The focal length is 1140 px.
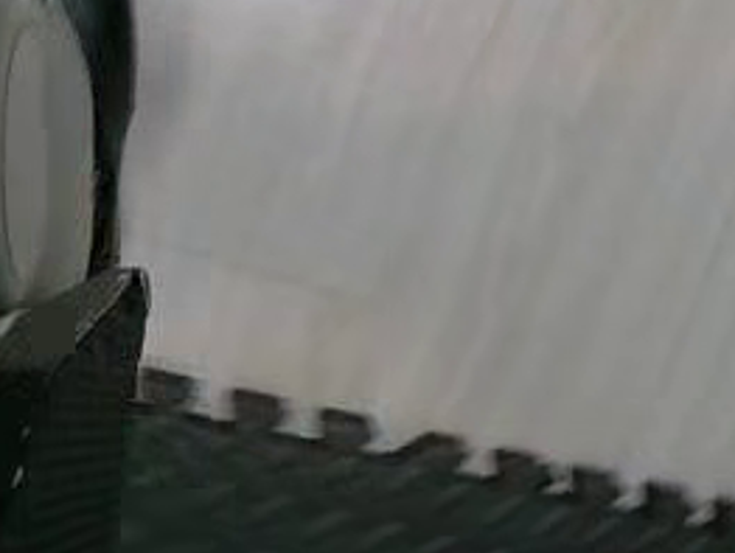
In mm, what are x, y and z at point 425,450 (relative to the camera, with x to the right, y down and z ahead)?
(32, 94, 639)

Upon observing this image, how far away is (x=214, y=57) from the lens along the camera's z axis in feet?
1.938

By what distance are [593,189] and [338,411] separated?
19.1cm

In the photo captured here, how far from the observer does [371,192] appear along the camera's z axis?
24.33 inches

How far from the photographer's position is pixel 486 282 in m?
0.648

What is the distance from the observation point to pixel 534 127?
630 millimetres

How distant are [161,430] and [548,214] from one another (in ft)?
0.797

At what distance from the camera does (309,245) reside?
0.620 m

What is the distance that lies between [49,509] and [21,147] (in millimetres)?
173

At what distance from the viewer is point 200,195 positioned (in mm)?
608

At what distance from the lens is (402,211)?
62.4 centimetres

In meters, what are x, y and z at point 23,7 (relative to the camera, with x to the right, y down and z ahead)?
(-0.079, -0.062, 0.258)

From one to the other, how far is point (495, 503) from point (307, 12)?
0.929ft

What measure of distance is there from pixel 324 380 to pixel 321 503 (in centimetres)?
7.0

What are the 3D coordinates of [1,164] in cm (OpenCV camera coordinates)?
(-7.2, -2.2, 22.5)

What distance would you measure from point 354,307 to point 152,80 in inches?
6.51

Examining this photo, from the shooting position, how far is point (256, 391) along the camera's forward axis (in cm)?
63.2

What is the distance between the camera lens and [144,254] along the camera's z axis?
60.4cm
